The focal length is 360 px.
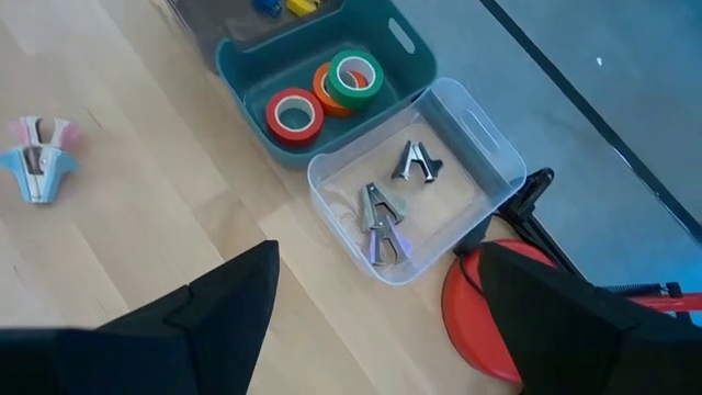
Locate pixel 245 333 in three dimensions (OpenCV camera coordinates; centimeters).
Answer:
(-2.3, 3.1, 8.0)

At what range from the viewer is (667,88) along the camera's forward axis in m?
1.687

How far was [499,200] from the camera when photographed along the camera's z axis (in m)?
0.378

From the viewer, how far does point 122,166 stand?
36.4 cm

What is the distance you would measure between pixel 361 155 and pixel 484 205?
156 mm

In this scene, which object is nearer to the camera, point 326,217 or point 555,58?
point 326,217

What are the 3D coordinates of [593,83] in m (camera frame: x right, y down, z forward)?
(1.116, -0.512, 1.608)

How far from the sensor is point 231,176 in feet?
1.257

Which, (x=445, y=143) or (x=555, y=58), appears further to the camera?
(x=555, y=58)

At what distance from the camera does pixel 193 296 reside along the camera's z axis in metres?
0.069

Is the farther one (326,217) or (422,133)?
(422,133)

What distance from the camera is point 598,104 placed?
1578 millimetres

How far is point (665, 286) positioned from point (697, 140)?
1.951 meters

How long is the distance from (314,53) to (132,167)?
0.242 metres

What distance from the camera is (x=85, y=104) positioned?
0.374 m

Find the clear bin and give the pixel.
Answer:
[411, 181]

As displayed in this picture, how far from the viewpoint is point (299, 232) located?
381mm
